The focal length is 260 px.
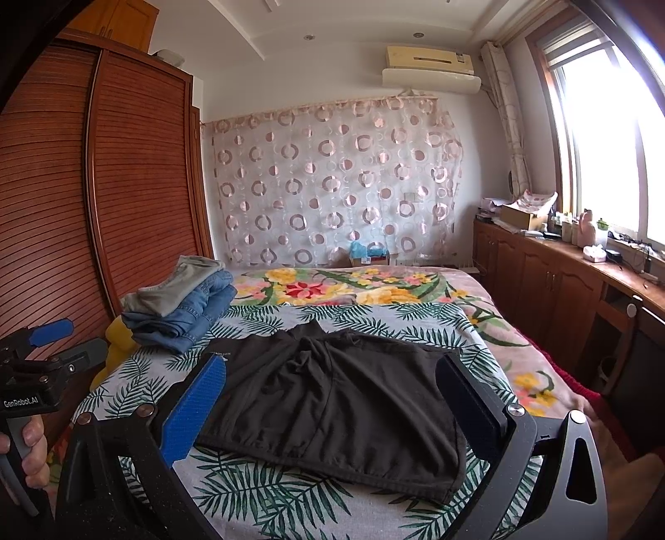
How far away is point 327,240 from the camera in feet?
7.228

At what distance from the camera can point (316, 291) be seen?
1239 mm

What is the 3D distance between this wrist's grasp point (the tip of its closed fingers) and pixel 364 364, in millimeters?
163

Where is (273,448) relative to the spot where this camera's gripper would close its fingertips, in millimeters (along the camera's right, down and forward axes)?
(-48, 96, 52)

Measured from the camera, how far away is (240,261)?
234.6 cm

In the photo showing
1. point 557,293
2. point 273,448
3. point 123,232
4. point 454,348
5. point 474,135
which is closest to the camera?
point 273,448

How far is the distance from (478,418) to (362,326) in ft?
1.001

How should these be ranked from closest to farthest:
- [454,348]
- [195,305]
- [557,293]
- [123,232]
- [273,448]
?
[273,448]
[454,348]
[195,305]
[123,232]
[557,293]

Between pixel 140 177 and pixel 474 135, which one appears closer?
pixel 140 177

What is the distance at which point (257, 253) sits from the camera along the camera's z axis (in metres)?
2.305

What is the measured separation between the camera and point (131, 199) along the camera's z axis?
0.815m

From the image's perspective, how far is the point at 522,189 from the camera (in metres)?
1.530

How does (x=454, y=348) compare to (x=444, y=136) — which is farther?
(x=444, y=136)

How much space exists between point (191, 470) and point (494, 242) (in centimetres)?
209.0

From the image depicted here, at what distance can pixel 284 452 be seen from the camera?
17.7 cm

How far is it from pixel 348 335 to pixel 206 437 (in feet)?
0.687

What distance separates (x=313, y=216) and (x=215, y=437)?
208.7cm

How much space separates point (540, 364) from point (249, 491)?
0.599 m

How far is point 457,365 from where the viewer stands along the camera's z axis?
9.4 cm

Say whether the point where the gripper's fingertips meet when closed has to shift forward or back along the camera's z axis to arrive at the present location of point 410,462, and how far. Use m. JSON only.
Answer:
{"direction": "forward", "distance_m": 0.029}

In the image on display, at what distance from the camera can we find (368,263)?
200.9 centimetres

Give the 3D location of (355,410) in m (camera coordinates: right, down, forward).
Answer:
(0.022, 0.113, 0.219)

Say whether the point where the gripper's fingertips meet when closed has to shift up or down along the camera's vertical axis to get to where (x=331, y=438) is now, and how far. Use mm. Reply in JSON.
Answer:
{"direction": "down", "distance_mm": 90}

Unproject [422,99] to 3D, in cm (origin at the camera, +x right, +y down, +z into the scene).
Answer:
(76.9, -155.4, 170.3)

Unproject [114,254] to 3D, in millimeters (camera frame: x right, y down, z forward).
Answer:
(-818, -114, 739)

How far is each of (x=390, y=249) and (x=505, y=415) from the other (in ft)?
7.079
